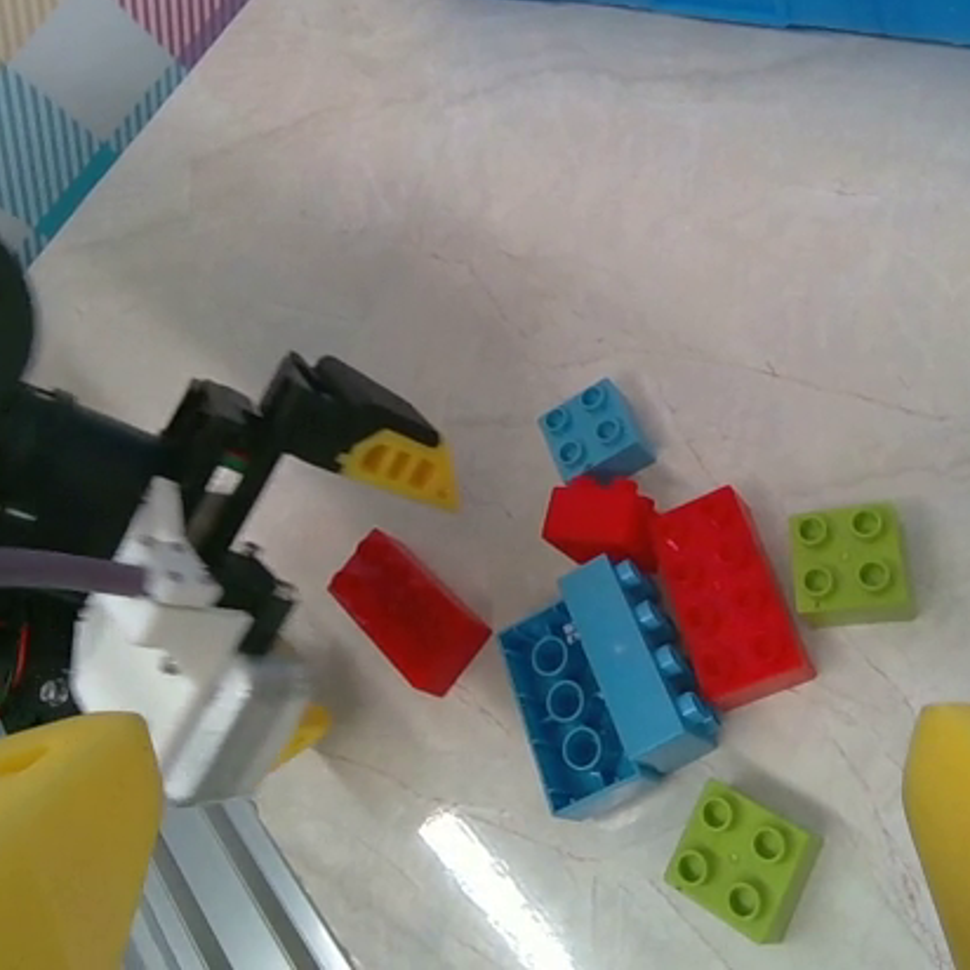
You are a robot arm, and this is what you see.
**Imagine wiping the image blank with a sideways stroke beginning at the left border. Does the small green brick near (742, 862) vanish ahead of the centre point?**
no

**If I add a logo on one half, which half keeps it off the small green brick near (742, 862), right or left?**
left

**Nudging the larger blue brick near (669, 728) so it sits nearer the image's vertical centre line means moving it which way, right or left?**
left

